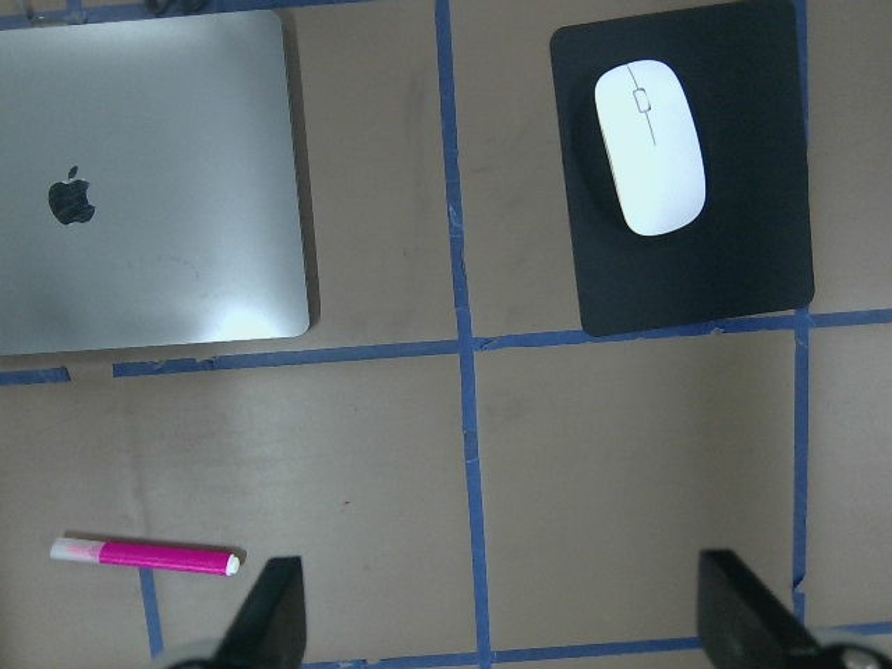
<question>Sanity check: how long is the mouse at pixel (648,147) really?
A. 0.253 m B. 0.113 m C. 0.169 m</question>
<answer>B. 0.113 m</answer>
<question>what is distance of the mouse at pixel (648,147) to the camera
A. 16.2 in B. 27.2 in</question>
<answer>A. 16.2 in</answer>
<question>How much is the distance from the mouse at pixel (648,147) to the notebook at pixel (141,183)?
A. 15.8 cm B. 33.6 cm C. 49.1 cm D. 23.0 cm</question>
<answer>B. 33.6 cm</answer>
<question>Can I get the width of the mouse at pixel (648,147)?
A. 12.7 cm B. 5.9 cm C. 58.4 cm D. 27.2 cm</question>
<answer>B. 5.9 cm</answer>
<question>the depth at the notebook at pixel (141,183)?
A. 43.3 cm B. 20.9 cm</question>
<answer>A. 43.3 cm</answer>
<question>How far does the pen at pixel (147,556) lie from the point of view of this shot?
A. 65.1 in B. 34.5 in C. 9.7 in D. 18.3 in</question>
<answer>D. 18.3 in</answer>
